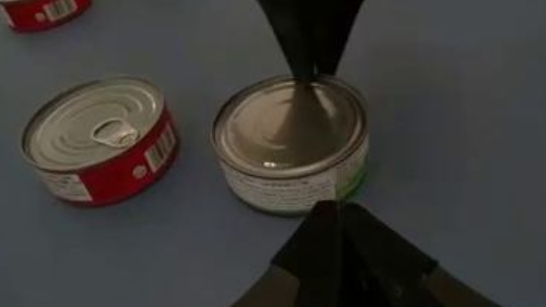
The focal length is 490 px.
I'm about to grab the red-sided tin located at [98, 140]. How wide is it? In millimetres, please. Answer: 78 mm
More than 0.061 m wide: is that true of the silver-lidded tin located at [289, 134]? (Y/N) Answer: Y
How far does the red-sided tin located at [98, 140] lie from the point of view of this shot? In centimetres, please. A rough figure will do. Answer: 28 cm
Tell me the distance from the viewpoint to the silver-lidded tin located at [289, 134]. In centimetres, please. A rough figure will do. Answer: 25 cm
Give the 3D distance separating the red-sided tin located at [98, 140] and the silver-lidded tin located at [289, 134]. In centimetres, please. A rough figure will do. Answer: 12 cm
